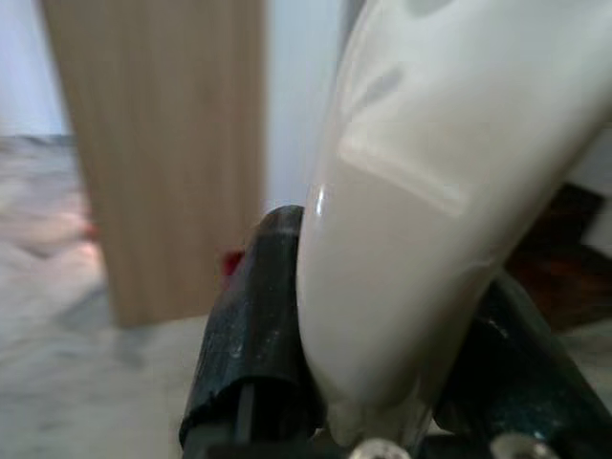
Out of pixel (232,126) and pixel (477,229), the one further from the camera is pixel (232,126).
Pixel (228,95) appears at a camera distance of 0.889 m.
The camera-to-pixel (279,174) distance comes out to 0.803 m.
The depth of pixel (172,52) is 0.835 m.
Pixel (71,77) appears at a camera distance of 0.826 m.
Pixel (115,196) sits 0.940 m from the camera.
